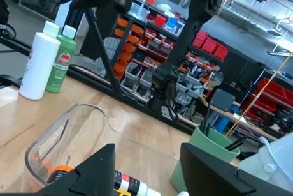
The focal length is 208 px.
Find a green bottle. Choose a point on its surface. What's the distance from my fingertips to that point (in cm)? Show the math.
Where the fingertips would meet: pixel (147, 151), depth ≈ 10.9 cm
Green bottle: pixel (64, 61), depth ≈ 48.9 cm
Forward = object depth - fingertip depth = 48.9 - 10.9 = 38.0 cm
Right of the fingertips ≈ -15.9 cm
Down from the fingertips ≈ -14.9 cm
Distance = √(forward² + right² + down²) = √(38.0² + (-15.9)² + (-14.9)²) = 43.8 cm
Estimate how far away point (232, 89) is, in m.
2.003
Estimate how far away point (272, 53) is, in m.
3.692
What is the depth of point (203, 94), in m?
2.209
